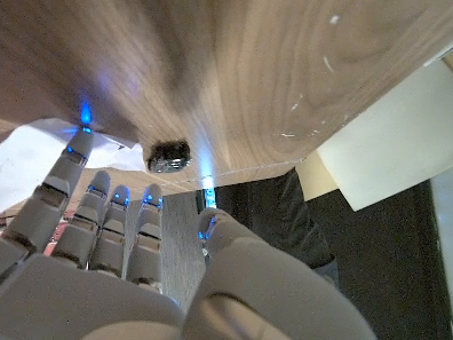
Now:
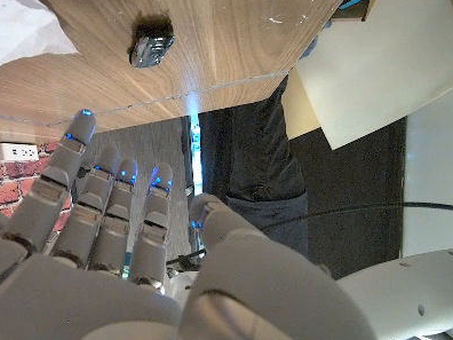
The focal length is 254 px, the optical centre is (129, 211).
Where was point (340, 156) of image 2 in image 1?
[364, 219]
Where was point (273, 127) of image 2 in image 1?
[290, 194]
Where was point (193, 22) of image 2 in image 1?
[209, 141]
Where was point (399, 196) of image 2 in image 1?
[437, 260]
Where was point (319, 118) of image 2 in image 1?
[336, 180]
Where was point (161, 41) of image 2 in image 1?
[180, 161]
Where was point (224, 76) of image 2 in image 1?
[239, 166]
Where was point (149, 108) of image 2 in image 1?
[165, 187]
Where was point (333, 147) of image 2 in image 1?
[355, 208]
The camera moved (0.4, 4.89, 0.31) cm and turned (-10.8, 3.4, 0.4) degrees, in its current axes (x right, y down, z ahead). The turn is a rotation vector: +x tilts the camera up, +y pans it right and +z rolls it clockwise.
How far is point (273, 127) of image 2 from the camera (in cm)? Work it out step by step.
Match in image 1: (290, 194)
Lens distortion: small, but non-square pixels can throw off triangulation
Estimated depth: about 113.4 cm
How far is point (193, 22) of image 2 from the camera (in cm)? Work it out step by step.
Match in image 1: (209, 141)
Lens distortion: small, but non-square pixels can throw off triangulation
Estimated depth: about 22.5 cm
